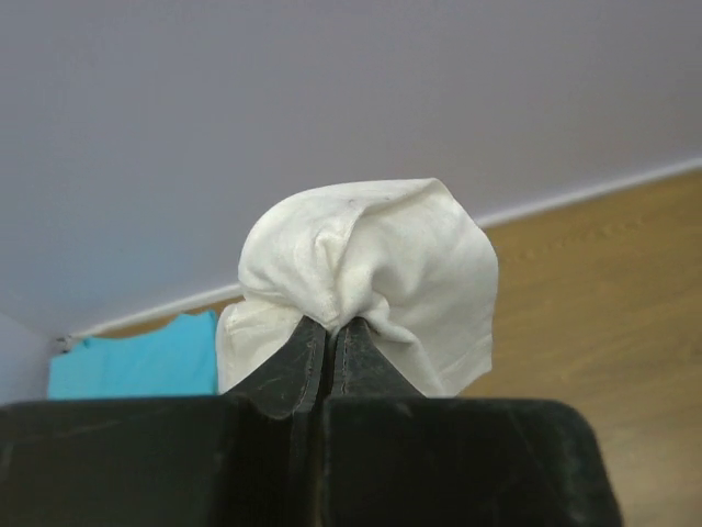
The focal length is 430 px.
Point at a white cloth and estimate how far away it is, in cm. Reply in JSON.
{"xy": [391, 253], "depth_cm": 14.0}
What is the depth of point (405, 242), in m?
0.145
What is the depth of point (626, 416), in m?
0.448
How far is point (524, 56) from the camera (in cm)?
45.4
